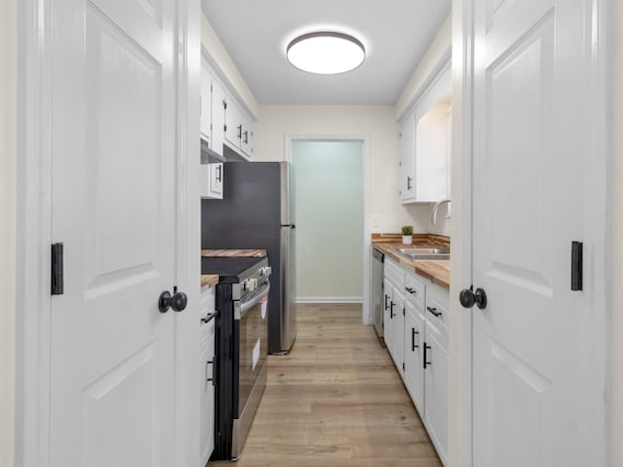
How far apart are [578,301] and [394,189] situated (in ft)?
11.2

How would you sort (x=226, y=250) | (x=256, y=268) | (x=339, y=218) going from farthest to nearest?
(x=339, y=218), (x=226, y=250), (x=256, y=268)

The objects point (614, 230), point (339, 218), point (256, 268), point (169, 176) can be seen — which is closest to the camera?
point (614, 230)

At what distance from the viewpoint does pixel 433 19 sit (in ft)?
7.52

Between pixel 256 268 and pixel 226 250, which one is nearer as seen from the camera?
pixel 256 268

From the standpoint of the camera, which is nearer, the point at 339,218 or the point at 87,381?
the point at 87,381

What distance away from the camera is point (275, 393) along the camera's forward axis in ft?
7.95

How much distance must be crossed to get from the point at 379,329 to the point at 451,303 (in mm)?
2230

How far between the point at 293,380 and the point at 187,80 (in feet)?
7.02

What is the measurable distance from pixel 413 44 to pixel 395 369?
242 cm

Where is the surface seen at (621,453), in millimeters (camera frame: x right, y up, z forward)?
(522, -371, 595)

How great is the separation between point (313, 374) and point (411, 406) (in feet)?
2.55

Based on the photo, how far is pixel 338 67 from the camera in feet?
8.79

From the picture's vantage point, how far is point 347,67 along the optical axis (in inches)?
106

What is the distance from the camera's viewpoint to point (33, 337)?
22.9 inches

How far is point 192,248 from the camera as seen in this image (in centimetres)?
120

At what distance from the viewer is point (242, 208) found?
9.77 ft

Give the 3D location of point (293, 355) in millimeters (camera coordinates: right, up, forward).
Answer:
(-146, -1037, 3085)

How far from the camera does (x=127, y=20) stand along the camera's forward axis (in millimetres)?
862

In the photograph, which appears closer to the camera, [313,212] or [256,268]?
[256,268]

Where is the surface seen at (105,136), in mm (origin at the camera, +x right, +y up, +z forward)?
(-432, 205, 781)

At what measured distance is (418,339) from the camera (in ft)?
6.43

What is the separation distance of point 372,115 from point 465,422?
11.2 ft
